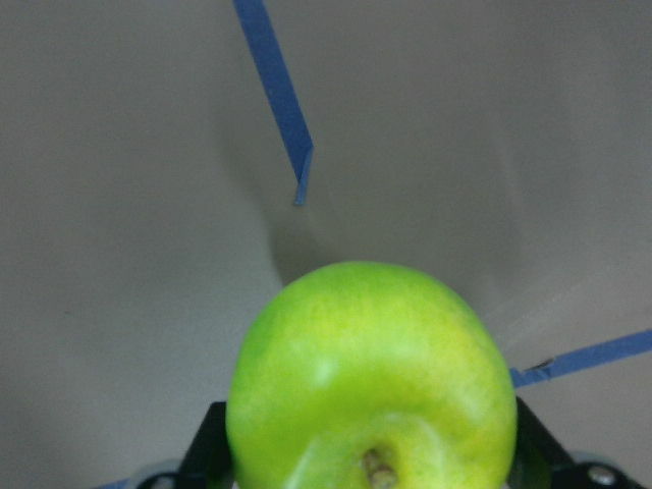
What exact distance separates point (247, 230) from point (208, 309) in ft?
0.12

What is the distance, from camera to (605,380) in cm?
19.4

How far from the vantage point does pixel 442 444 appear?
0.12 m

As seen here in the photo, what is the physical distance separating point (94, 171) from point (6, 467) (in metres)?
0.15

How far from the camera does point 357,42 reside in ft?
0.52

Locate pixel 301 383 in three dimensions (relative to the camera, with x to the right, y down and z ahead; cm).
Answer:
(-0.7, 3.5, 12.1)

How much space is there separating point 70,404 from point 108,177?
10.5cm

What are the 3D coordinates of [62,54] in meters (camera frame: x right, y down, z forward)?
(-0.092, -0.067, 0.164)

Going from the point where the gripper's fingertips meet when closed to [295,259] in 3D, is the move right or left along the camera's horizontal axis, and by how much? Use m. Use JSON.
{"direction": "left", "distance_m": 0.024}

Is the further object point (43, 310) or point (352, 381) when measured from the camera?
point (43, 310)

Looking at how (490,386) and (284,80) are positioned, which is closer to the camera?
(490,386)

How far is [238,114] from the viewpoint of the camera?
0.17m

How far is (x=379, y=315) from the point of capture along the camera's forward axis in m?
0.13

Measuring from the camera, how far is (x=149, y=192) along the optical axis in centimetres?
17.7

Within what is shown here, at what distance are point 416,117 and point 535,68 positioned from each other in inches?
1.67

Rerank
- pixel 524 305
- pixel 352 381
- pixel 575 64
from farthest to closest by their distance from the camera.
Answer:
pixel 524 305 → pixel 575 64 → pixel 352 381

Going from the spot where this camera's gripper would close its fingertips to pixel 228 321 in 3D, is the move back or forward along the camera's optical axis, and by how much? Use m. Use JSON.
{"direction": "forward", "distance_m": 0.031}

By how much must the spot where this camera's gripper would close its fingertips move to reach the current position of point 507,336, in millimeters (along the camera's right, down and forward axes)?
(60, -21, 29)

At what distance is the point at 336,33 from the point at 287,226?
2.74 inches

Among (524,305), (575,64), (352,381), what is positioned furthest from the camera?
(524,305)

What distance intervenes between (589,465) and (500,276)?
83mm

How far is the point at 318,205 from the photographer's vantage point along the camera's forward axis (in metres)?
0.18

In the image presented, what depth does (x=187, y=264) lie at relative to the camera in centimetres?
18.5

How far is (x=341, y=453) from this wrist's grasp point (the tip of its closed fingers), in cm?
4.0

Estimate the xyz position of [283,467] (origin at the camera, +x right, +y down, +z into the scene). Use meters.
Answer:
(-0.011, 0.057, 0.122)

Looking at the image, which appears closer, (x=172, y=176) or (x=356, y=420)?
(x=356, y=420)

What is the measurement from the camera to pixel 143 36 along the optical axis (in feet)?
0.53
